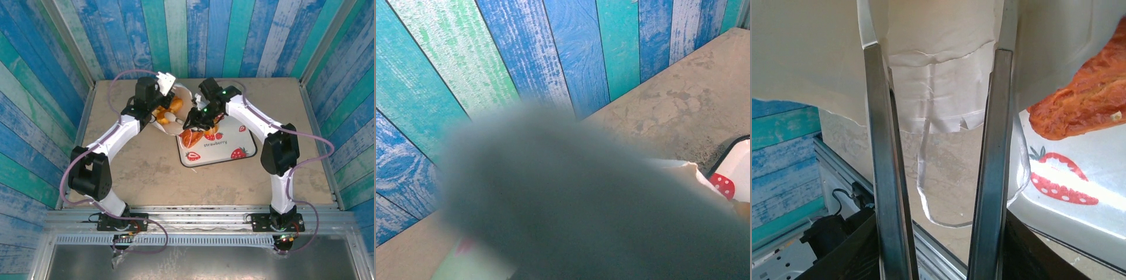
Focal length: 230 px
**Question:** The loop handle located at 922,175 closer than 0.2 metres to the lens? Write 1 for yes and 0 for no.
**Answer:** 0

**Question:** So how much further back is the point at 787,103 than the point at 887,178, then?
**Answer:** 0.481 metres.

**Question:** From the camera, how far is the point at 1112,82?
**Answer:** 0.134 metres.

**Question:** Say the depth of the point at 934,34.
**Answer:** 0.203 metres.

